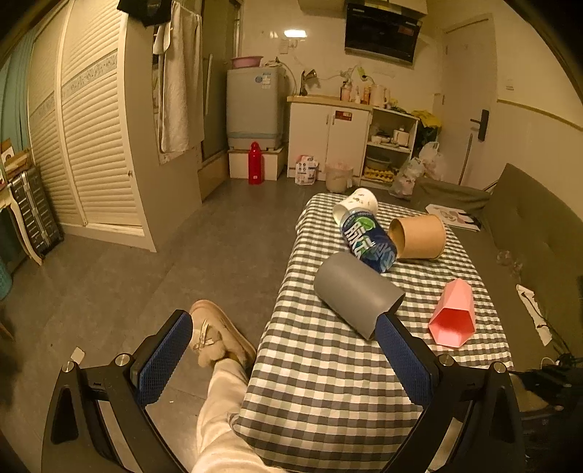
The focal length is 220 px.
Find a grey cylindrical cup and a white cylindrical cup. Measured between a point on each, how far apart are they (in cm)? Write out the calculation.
Grey cylindrical cup: at (355, 291), depth ≈ 23.4 cm
White cylindrical cup: at (361, 199), depth ≈ 42.9 cm
Gap in the image plane ≈ 16.7 cm
Depth gap = 42.9 − 23.4 = 19.5 cm
Distance = √(gap in the image plane² + depth gap²) = √(16.7² + 19.5²) = 25.7 cm
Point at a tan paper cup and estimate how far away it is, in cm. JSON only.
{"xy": [418, 237], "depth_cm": 32.7}
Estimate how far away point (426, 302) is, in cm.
28.9
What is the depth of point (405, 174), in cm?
180.1
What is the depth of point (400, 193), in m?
1.808
